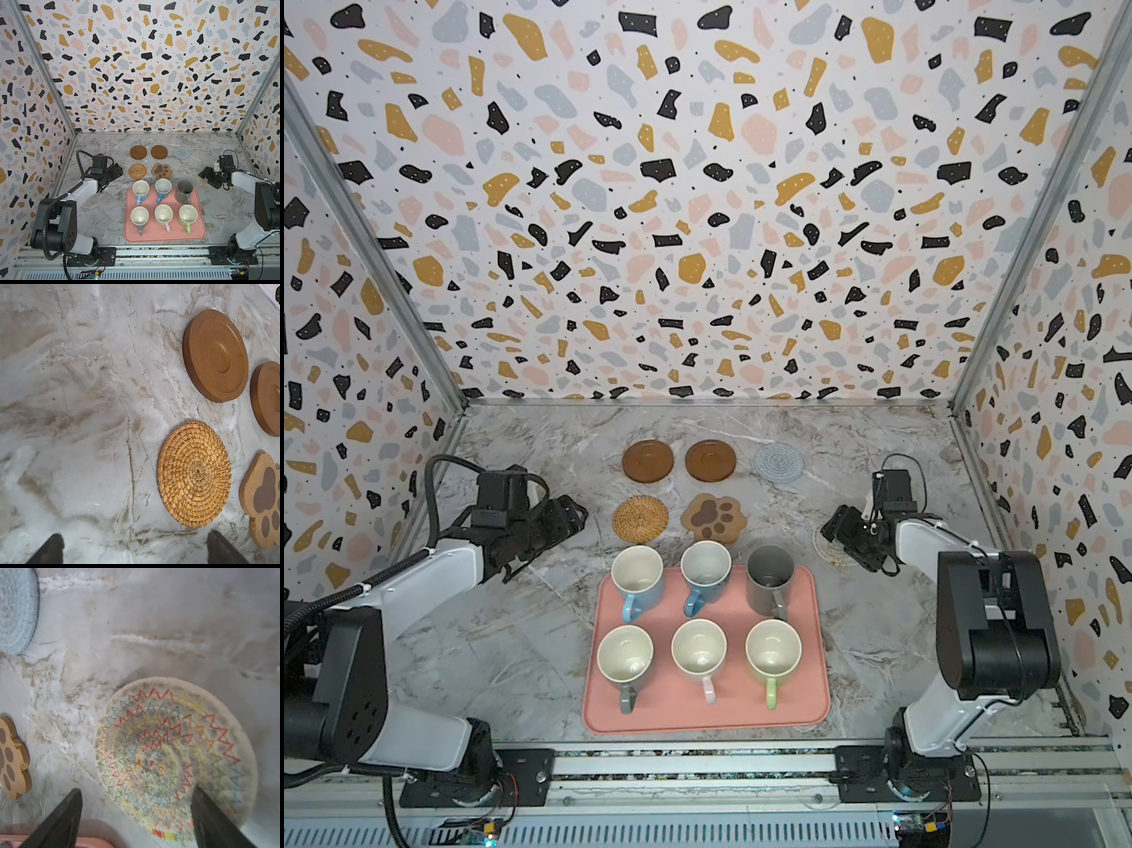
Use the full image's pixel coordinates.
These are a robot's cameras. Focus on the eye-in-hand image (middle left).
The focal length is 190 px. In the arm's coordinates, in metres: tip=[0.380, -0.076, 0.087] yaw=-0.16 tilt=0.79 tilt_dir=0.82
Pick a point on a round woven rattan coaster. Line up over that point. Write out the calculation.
Round woven rattan coaster: at (195, 474)
Going straight down, the gripper lands at: (90, 511)
Gap right in the image ≈ 0.112 m
Gap up in the image ≈ 0.026 m
Image right, in the arm's axes = (cos(yaw), sin(yaw)) = (cos(-0.16), sin(-0.16)) = (0.987, -0.159)
Image up, in the arm's axes = (-sin(yaw), cos(yaw)) = (0.159, 0.987)
Move = gap right · image right + gap up · image up = 0.112 · (0.987, -0.159) + 0.026 · (0.159, 0.987) = (0.115, 0.008) m
New position = tip + move = (0.380, -0.076) + (0.115, 0.008) = (0.495, -0.068) m
Length of the move = √(0.115² + 0.008²) = 0.115 m
Lined up before the move (within 0.02 m)? 0.115 ≥ 0.02, so no
